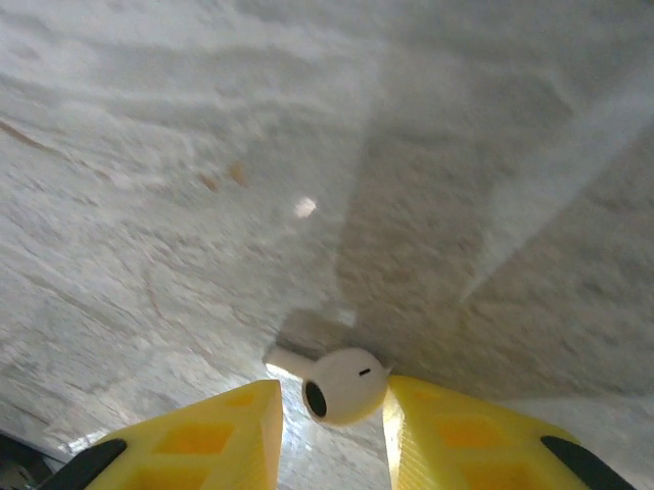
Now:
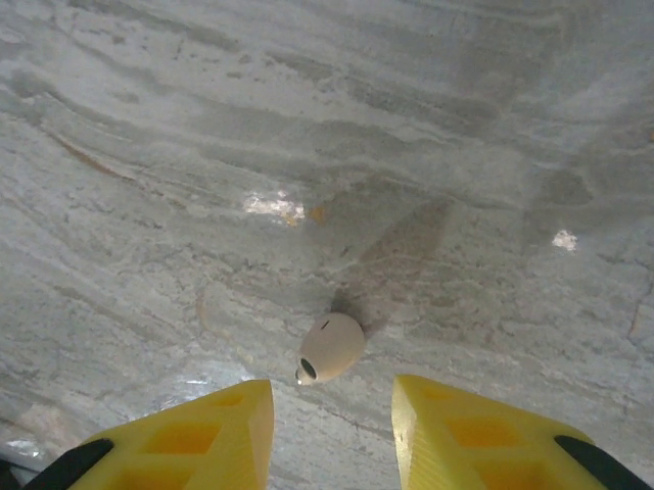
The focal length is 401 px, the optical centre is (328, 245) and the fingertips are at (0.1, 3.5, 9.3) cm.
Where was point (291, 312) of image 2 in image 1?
[236, 295]
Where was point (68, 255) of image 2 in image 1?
[27, 241]
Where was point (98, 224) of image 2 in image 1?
[41, 204]
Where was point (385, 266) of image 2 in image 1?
[321, 233]
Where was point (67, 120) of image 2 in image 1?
out of view
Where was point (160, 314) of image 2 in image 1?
[118, 302]
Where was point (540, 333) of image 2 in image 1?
[527, 316]
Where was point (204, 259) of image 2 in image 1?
[141, 237]
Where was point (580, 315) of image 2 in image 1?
[580, 290]
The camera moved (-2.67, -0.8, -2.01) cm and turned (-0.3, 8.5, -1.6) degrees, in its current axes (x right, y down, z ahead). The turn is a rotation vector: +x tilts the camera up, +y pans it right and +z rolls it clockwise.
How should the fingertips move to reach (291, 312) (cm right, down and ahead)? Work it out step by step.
Match in image 1: (236, 295)
Lens distortion: small
With the camera's turn undone = (236, 295) rotated by (0.3, -8.5, 1.6) degrees = (169, 292)
Shift in x = 169 - 291 = -122 px
Pixels from centre = 169 - 328 = -159 px
Depth = (focal length * move right - pixels from centre * move ahead) / shift = (401 * (-2.67) - (-159) * (-2.01)) / (-122) = (-1070.67 - 319.59) / (-122) = -1390.26 / (-122) = 11.4 cm
Right of the camera = (x - centre x) * depth / focal length = (291 - 328) * 11.4 / 401 = -1.1 cm
Down from the camera = (y - centre y) * depth / focal length = (312 - 245) * 11.4 / 401 = 1.9 cm
From the fingertips = (right, down, depth) - fingertips = (-1.1, 1.9, 11.4) - (0.1, 3.5, 9.3) = (-1.2, -1.6, 2.1) cm
Between the fingers? no
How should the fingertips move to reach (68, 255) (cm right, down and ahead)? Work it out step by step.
Match in image 1: (27, 241)
Lens distortion: small
With the camera's turn undone = (27, 241) rotated by (0.3, -8.5, 1.6) degrees = (-78, 228)
Shift in x = -78 - 68 = -146 px
Pixels from centre = -78 - 328 = -406 px
Depth = (focal length * move right - pixels from centre * move ahead) / shift = (401 * (-2.67) - (-406) * (-2.01)) / (-146) = (-1070.67 - 816.06) / (-146) = -1886.73 / (-146) = 12.9 cm
Right of the camera = (x - centre x) * depth / focal length = (68 - 328) * 12.9 / 401 = -8.4 cm
Down from the camera = (y - centre y) * depth / focal length = (255 - 245) * 12.9 / 401 = 0.3 cm
From the fingertips = (right, down, depth) - fingertips = (-8.4, 0.3, 12.9) - (0.1, 3.5, 9.3) = (-8.5, -3.2, 3.6) cm
Between the fingers? no
